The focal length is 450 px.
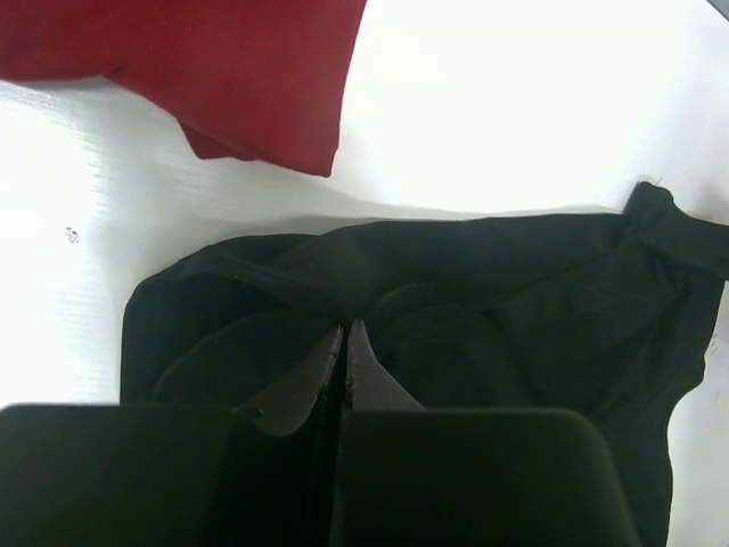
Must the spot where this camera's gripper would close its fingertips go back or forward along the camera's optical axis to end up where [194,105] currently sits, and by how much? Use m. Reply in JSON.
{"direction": "forward", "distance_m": 0.034}

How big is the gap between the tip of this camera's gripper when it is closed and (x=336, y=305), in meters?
0.108

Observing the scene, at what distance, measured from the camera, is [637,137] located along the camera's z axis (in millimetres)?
375

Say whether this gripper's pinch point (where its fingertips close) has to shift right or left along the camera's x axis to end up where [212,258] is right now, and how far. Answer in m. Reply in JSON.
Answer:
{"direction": "left", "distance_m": 0.070}

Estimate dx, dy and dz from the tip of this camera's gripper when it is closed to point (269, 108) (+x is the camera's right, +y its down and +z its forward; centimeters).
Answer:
(-3.7, -9.2, 5.0)

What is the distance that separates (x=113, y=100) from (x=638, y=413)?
1.700 ft

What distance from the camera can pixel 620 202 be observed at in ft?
1.258

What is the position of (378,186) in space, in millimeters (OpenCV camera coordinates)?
(9, -55, 269)

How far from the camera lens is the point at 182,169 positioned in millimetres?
217

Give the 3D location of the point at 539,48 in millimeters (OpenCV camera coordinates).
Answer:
(120, -157, 304)

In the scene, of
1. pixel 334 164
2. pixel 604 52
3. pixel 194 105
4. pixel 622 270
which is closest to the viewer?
pixel 194 105

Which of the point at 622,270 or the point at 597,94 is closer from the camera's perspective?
the point at 597,94

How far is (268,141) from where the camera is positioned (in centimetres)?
20.3

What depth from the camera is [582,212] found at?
1.188 feet

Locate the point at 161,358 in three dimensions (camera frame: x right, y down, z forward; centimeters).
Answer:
(-10.4, 4.1, 22.8)

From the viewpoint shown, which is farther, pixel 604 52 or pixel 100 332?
pixel 604 52

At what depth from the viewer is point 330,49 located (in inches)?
8.28

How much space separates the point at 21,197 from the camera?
18.9 centimetres

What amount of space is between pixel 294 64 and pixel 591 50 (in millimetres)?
247

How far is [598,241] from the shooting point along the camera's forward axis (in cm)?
36.7

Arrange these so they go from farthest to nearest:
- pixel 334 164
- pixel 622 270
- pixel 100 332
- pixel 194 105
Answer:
pixel 622 270
pixel 334 164
pixel 100 332
pixel 194 105

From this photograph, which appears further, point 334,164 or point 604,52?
point 604,52

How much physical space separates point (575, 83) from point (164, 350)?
0.330m

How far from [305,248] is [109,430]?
0.715 ft

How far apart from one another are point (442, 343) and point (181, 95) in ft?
0.742

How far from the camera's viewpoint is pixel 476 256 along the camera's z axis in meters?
0.312

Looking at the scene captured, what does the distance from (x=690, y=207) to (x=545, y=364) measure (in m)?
0.233
